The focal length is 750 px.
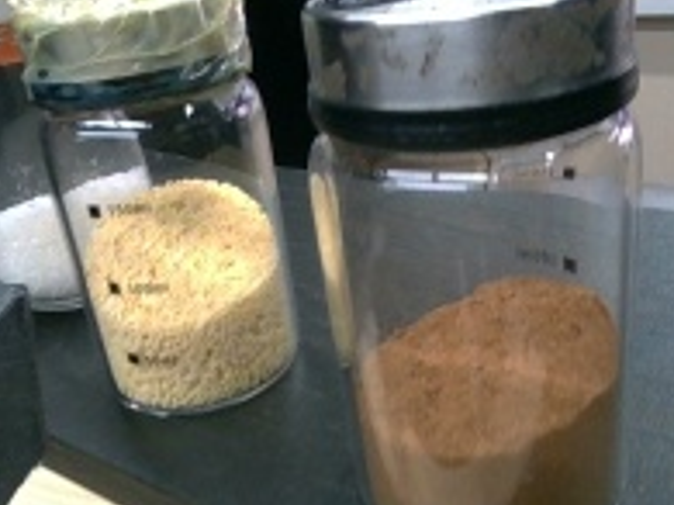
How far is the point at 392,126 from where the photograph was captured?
0.376ft

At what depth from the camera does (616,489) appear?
15.6 cm

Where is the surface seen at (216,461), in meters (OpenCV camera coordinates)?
(-0.030, 0.053, 0.188)

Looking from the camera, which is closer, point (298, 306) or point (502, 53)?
point (502, 53)

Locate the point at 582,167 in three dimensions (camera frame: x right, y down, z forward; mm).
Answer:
(38, -13, 116)

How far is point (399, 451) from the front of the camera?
0.477 feet

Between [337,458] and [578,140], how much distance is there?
0.337ft

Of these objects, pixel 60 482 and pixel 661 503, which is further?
pixel 60 482

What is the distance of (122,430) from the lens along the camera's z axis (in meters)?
0.204

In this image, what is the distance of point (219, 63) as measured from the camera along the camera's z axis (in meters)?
0.178

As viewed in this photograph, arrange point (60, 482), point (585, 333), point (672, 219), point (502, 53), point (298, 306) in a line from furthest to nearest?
point (60, 482) → point (672, 219) → point (298, 306) → point (585, 333) → point (502, 53)

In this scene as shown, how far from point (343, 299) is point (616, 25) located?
6.4 cm

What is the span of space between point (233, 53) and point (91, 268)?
0.065 m

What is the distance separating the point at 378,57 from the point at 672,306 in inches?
6.09

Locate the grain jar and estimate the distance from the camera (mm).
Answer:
[167,191], 181 mm

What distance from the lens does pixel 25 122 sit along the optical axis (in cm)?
24.2

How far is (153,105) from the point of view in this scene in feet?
0.567

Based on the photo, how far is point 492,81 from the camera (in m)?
0.107

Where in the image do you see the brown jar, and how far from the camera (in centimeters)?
(478, 261), 12.0 centimeters
